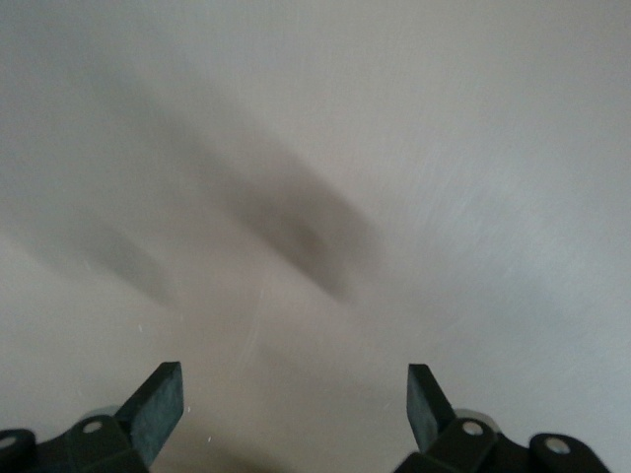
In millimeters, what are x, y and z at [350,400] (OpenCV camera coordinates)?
(18, 93, 221)

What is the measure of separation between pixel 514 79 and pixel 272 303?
0.151 meters

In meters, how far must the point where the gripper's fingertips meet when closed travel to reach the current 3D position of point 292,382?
0.055

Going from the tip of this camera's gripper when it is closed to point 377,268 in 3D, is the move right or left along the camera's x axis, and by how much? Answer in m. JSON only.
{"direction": "right", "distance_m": 0.039}

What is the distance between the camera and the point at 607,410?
22.7 centimetres

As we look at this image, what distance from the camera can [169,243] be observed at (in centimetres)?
18.4

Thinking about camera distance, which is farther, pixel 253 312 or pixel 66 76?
pixel 253 312

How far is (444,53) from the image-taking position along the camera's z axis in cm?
15.6

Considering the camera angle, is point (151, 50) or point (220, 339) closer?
point (151, 50)

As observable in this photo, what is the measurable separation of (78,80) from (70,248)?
0.079 metres

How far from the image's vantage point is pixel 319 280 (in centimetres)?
19.3

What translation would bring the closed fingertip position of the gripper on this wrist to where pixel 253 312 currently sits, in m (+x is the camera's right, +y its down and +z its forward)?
(-0.023, -0.025, 0.034)

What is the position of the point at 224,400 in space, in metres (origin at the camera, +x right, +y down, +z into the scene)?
(-0.054, 0.092, 0.219)

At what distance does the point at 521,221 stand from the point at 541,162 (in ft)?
0.094

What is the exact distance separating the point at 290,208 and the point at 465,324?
0.369 ft

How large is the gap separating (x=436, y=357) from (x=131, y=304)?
0.542ft

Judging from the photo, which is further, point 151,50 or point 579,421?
point 579,421

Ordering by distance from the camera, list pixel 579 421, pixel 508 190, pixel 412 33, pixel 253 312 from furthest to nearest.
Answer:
1. pixel 579 421
2. pixel 253 312
3. pixel 508 190
4. pixel 412 33

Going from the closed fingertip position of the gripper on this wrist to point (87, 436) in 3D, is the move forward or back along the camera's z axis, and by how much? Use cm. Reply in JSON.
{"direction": "back", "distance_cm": 6.2}

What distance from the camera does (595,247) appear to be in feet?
0.618

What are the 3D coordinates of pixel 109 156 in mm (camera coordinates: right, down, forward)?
(-93, -38, 169)

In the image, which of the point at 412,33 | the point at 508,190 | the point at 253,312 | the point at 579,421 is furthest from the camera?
the point at 579,421

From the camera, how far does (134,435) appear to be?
11.4 cm

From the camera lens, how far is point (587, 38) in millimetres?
155

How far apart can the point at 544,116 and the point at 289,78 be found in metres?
0.112

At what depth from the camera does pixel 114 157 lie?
16.9 cm

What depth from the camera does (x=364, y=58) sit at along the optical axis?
157 millimetres
